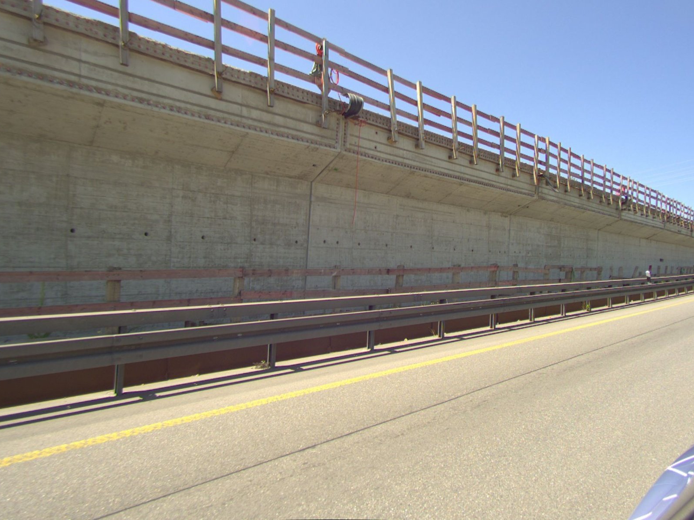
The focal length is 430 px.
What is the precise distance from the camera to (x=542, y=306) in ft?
43.5

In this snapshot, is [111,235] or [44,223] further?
[111,235]

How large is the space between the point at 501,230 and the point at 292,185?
9.84 meters

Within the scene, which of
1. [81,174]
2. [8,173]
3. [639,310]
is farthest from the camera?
[639,310]

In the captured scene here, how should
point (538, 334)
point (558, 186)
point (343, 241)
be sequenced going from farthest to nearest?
point (558, 186), point (343, 241), point (538, 334)

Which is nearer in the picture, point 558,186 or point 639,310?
point 639,310

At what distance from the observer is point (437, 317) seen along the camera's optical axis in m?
8.12

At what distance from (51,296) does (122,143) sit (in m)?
2.82

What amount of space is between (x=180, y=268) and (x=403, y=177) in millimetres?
6407

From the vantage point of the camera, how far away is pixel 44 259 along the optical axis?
276 inches

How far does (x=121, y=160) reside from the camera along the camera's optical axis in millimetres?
7756

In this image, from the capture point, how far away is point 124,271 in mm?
6473

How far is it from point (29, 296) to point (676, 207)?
1478 inches

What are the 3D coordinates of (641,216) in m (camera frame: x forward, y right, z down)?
(25.61, 17.17, -2.43)

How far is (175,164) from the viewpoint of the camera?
27.6ft

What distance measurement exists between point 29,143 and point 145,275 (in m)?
2.88

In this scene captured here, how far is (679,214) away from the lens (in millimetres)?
32024

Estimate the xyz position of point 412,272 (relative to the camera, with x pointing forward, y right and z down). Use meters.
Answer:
(10.93, 1.65, 0.30)

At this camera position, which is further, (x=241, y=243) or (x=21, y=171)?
(x=241, y=243)

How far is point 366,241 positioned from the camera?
11953 mm

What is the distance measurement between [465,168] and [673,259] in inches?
1284

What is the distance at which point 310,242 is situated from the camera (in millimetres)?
10658

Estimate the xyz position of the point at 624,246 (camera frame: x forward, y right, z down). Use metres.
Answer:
(26.98, 17.08, -0.80)
